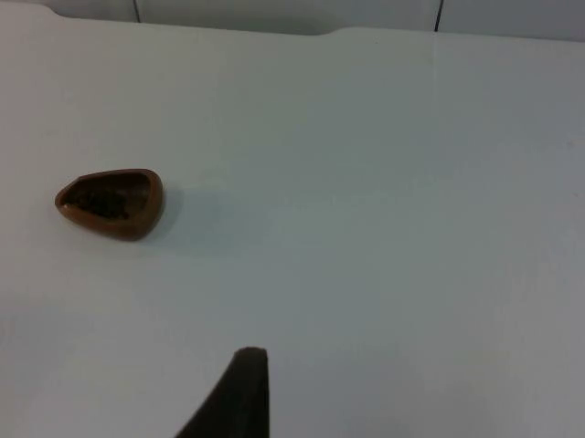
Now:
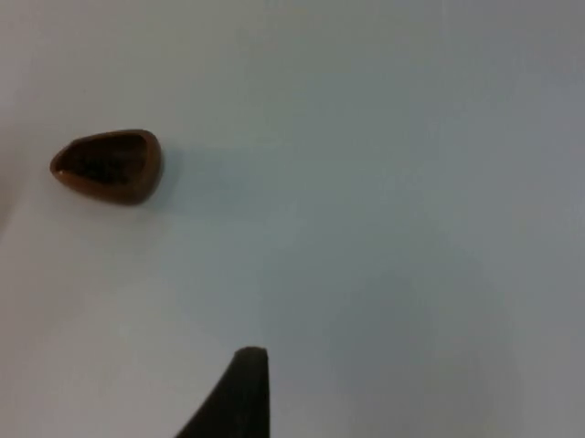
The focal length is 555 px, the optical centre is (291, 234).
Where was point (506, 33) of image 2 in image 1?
[493, 97]
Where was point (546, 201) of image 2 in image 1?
[530, 251]
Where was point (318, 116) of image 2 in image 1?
[315, 164]
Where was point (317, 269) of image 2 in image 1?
[309, 307]
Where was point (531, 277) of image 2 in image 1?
[516, 323]
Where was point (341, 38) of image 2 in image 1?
[338, 96]
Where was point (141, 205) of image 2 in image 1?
[141, 240]
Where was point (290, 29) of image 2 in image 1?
[291, 86]
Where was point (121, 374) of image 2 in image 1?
[111, 403]
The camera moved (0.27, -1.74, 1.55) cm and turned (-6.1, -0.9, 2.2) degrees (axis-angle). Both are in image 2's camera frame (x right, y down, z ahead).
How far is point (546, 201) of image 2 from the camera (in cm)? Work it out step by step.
Match in image 1: (530, 251)
Lens distortion: small
Corrected for the turn = (530, 251) rotated by (6.1, 0.9, -2.2) degrees = (541, 182)
Parallax in y = 182 − 201 = -19 px
Pixels from centre = 182 − 234 = -52 px
Depth = (focal length × move down − pixels from centre × move ahead) / parallax = (555 × (-1.74) − (-52) × 1.55) / (-19) = (-965.7 − (-80.6)) / (-19) = -885.1 / (-19) = 46.6 cm
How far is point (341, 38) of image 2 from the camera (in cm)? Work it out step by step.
Match in image 1: (338, 96)
Lens distortion: small
Corrected for the turn = (338, 96) rotated by (6.1, 0.9, -2.2) degrees = (342, 29)
Parallax in y = 29 − 38 = -9 px, too small to triangulate
Depth ≈ 59.8 cm
